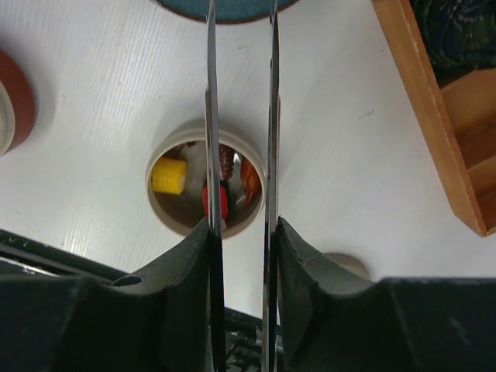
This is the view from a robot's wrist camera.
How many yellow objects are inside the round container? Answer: There is one yellow object in it.
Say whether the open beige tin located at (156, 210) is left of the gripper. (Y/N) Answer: Y
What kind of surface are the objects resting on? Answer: A plain, light-coloured surface
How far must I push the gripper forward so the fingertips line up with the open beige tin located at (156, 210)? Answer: roughly 8.5 cm
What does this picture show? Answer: A gripper with two long, thin fingers is over a round container holding small colourful items, with a wooden box and other objects around it.
